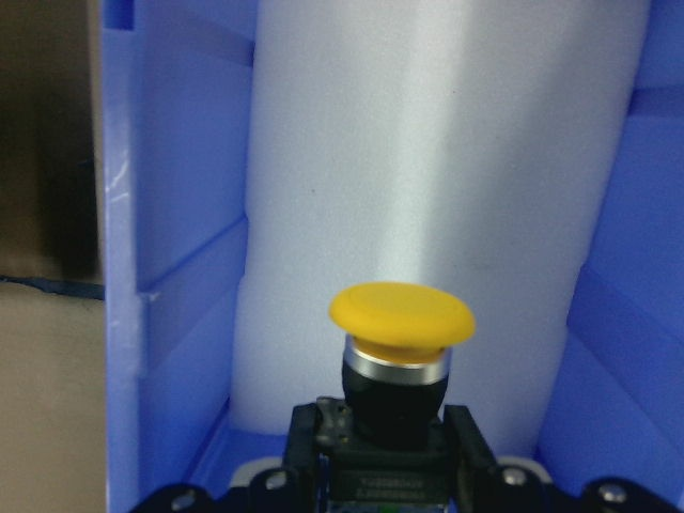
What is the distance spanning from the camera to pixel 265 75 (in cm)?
23.9

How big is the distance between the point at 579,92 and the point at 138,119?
19.3 centimetres

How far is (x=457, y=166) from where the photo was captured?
0.244m

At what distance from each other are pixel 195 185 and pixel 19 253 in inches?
7.43

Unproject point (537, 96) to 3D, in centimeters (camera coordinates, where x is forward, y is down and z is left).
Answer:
(23.2, -7.5, -9.0)

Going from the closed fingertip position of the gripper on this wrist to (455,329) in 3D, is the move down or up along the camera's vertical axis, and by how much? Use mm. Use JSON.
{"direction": "up", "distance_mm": 37}

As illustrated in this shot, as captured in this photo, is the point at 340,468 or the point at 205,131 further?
the point at 205,131

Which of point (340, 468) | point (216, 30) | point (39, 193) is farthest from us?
point (39, 193)

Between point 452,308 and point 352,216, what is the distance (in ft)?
0.385

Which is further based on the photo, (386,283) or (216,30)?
(216,30)

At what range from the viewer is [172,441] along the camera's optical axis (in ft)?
0.673

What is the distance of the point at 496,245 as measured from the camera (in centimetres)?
25.3

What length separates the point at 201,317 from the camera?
0.215 m

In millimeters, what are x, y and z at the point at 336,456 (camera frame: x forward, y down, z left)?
(131, 53, 2)

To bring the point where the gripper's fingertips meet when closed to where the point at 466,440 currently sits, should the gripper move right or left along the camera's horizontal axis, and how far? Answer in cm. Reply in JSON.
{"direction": "right", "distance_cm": 2.1}

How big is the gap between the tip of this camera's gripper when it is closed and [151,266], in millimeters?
93

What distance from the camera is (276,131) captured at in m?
0.246

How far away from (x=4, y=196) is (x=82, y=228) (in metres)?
0.050

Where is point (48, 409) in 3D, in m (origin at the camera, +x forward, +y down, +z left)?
(0.341, 0.106, 0.204)

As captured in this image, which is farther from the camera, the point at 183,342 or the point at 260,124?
the point at 260,124

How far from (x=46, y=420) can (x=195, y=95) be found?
285 mm

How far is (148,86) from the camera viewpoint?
0.467 ft

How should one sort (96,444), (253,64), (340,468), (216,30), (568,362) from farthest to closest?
(96,444)
(568,362)
(253,64)
(216,30)
(340,468)

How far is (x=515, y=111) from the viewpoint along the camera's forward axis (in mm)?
235

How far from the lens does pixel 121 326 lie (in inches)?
6.29

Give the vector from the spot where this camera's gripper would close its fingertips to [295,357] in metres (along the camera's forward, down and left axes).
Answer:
(0.119, -0.001, 0.039)

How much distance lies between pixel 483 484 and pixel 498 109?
17.7 centimetres
